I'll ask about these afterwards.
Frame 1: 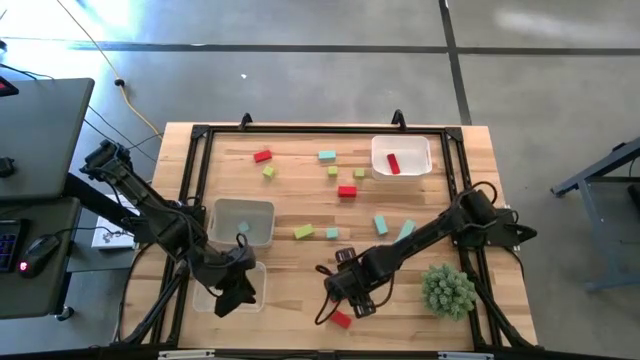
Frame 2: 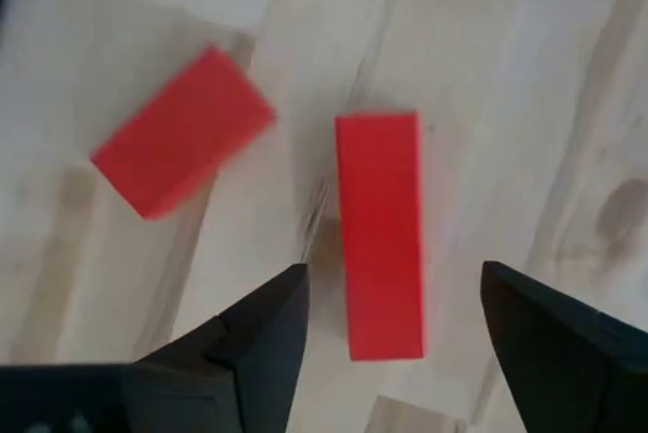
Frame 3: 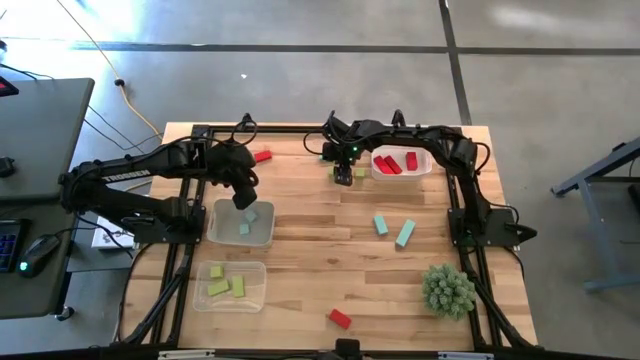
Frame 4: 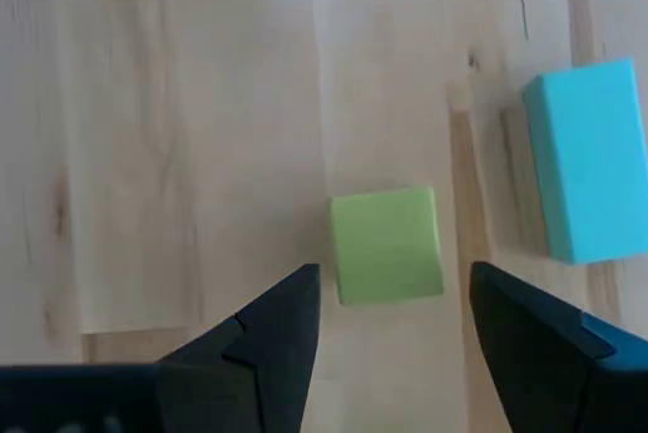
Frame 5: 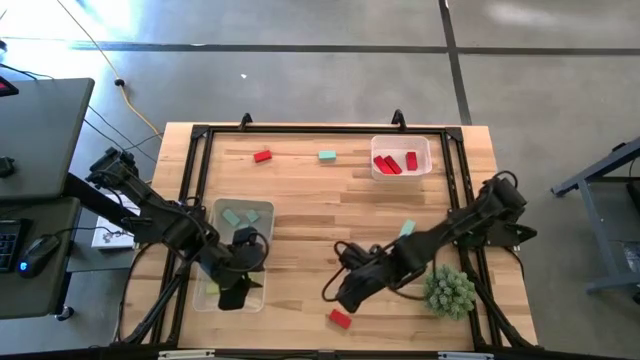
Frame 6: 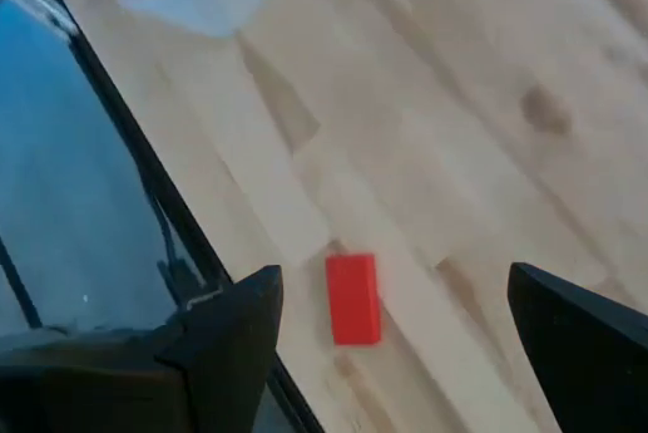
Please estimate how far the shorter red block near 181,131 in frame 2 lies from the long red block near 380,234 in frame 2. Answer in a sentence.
Going straight from the shorter red block near 181,131 in frame 2 to the long red block near 380,234 in frame 2 covers 81 millimeters.
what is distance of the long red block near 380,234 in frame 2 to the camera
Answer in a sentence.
Relative to the camera, the long red block near 380,234 in frame 2 sits at a depth of 142 millimeters.
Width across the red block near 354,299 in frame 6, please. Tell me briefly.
The red block near 354,299 in frame 6 measures 35 millimeters across.
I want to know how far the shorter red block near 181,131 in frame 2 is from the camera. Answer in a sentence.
The shorter red block near 181,131 in frame 2 appears at a camera distance of 147 millimeters.
